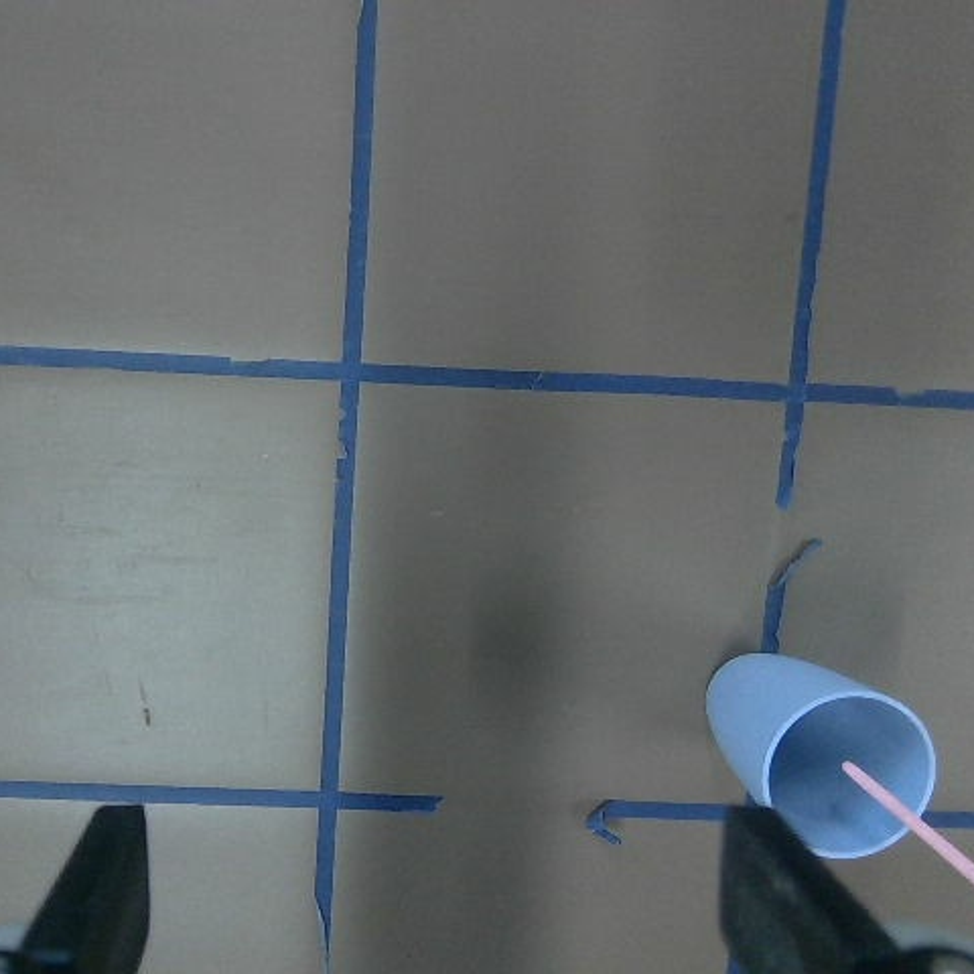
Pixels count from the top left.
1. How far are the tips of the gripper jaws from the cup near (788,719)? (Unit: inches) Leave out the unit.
12.8
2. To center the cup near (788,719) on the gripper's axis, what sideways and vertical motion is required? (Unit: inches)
right by 7.2; down by 2.9
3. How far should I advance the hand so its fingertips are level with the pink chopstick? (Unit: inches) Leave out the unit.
7.9
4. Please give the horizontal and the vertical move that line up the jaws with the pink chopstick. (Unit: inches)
right by 8.9; down by 4.3
